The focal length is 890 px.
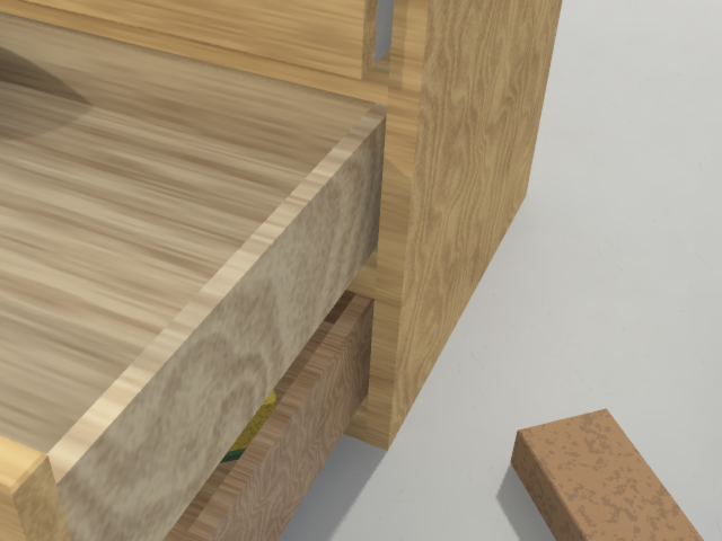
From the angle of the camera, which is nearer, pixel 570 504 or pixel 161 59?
pixel 570 504

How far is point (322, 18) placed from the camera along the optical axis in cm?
30.9

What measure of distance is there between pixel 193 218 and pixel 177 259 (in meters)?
0.031

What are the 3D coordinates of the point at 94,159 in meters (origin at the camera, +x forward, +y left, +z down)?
(0.442, 0.132, -0.055)

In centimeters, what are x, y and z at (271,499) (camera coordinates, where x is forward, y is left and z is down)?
(36.2, 3.7, 9.4)

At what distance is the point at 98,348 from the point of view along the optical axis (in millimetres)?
337

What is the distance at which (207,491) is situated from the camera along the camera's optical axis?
402 millimetres

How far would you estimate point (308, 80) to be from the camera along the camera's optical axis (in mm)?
340

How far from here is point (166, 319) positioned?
13.82 inches

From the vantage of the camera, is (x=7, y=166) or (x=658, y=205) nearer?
(x=7, y=166)

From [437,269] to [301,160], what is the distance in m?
0.088

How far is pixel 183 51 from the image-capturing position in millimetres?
357

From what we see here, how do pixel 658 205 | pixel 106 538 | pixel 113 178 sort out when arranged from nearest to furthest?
pixel 106 538 < pixel 113 178 < pixel 658 205

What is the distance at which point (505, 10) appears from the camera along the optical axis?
412 mm

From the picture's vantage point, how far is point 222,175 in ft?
1.428

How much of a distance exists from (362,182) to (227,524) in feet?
0.462

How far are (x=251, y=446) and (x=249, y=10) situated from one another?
0.163 metres

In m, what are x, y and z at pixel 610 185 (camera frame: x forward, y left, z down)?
(0.649, -0.182, -0.062)

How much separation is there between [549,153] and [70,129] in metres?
0.367

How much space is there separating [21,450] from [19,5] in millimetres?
245

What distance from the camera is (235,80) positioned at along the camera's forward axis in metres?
0.436

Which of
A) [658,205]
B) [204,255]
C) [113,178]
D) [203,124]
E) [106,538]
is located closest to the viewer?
[106,538]

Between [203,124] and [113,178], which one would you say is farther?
[203,124]
